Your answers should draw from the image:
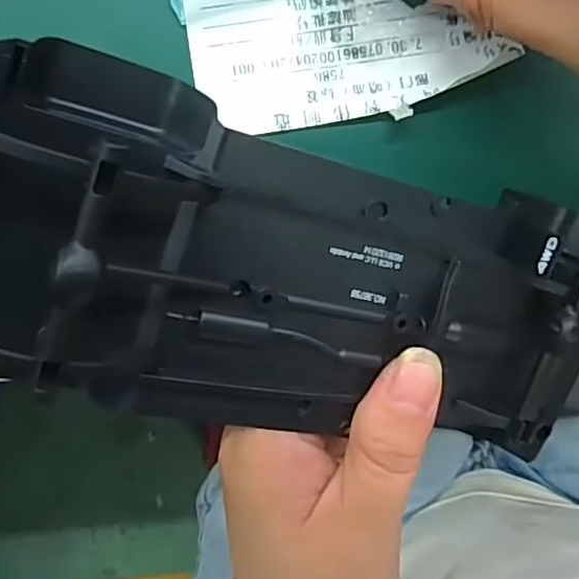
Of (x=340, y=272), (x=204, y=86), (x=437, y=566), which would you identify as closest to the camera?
(x=340, y=272)

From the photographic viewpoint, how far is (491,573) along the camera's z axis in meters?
0.296

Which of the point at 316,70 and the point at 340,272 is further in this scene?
the point at 316,70

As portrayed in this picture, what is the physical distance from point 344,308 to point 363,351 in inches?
0.54

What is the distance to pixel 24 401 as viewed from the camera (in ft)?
3.602

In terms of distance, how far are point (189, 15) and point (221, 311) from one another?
0.304ft

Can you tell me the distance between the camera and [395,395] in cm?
14.9

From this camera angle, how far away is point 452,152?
0.589ft

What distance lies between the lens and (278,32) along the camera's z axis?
16.9cm

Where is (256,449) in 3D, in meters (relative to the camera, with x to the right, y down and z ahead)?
(-0.009, 0.040, 0.154)

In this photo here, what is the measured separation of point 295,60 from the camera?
170mm

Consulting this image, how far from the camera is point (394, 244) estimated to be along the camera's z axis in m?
0.142

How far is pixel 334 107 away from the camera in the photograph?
17.3 centimetres

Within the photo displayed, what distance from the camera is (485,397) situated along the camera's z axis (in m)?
0.174

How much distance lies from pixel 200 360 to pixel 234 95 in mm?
81

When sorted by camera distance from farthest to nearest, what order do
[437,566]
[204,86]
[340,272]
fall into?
[437,566]
[204,86]
[340,272]

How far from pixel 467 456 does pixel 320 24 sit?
0.285m

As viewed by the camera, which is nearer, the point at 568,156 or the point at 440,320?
the point at 440,320

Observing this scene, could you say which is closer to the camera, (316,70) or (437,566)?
(316,70)

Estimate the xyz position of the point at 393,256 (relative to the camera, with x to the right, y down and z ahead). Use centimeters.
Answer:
(2.5, -0.9, 14.3)

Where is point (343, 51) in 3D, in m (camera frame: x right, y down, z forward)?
(0.016, -0.072, 0.171)

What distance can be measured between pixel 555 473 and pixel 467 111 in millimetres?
259

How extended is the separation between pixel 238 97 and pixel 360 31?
0.138 ft
